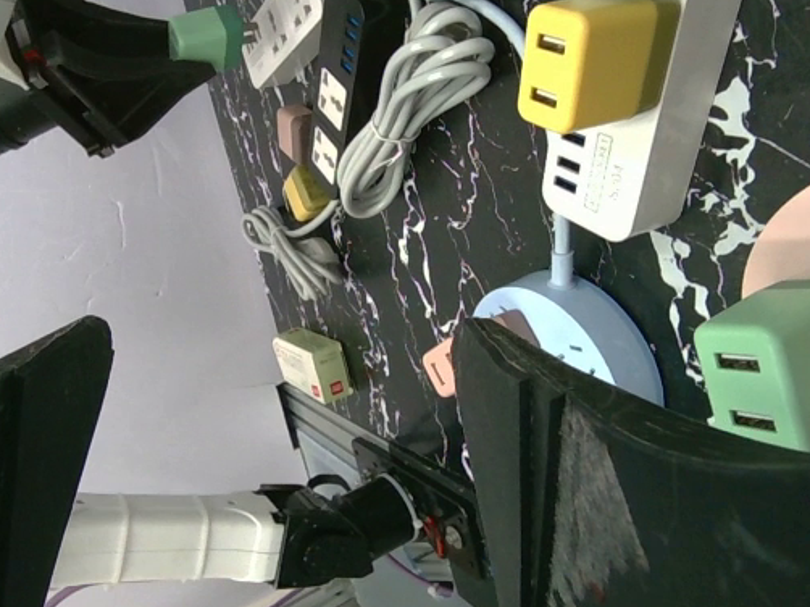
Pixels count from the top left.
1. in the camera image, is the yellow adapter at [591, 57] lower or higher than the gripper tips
higher
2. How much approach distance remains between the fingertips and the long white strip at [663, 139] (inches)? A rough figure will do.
4 inches
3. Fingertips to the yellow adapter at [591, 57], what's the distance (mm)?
132 millimeters
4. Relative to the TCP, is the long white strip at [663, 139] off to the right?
yes
